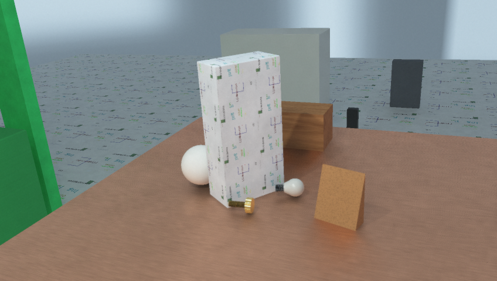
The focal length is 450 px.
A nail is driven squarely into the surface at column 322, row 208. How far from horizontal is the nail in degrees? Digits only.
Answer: 19
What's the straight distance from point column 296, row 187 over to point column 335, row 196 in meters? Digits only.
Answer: 0.07
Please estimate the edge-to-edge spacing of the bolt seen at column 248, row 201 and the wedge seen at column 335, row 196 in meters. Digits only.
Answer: 0.08
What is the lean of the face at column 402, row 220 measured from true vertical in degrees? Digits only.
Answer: 90
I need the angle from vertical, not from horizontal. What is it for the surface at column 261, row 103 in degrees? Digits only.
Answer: 0
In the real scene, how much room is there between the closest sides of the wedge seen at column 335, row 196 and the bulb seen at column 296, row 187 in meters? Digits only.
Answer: 0.04
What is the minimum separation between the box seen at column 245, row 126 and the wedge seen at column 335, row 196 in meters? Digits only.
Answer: 0.08
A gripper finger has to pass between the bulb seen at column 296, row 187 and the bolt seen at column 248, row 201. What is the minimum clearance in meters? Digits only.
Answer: 0.04
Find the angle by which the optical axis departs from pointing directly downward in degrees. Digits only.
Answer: 69
